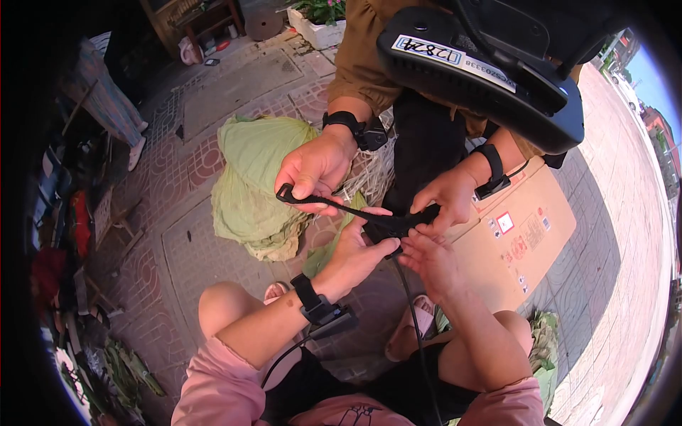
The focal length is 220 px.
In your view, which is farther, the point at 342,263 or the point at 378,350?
the point at 378,350

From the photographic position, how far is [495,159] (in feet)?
0.926

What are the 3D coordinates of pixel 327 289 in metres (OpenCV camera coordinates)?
(-0.040, 0.079, 0.252)

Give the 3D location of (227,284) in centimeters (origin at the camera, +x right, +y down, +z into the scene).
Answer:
(-21.6, 9.9, 29.8)

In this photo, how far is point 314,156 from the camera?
0.249 metres

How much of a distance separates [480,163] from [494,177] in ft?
0.120

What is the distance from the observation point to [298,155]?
0.251 metres

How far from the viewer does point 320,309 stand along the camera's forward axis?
24.9 centimetres

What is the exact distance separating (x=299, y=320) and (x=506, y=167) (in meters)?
0.376

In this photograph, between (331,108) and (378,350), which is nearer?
(331,108)

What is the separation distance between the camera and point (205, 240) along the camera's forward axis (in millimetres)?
767

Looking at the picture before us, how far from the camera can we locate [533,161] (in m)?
0.559

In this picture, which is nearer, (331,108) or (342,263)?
(342,263)

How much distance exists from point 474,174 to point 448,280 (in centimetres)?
16.2

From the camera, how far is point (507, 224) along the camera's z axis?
1.651 feet

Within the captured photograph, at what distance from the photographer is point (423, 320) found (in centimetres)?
63.1

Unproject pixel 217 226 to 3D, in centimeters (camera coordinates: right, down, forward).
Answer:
(-55.1, 1.1, 70.8)

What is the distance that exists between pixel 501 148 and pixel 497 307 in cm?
38.1

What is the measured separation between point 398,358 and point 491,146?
65.4cm

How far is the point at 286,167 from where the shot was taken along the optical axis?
0.817ft

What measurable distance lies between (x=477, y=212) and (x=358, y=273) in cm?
39.3
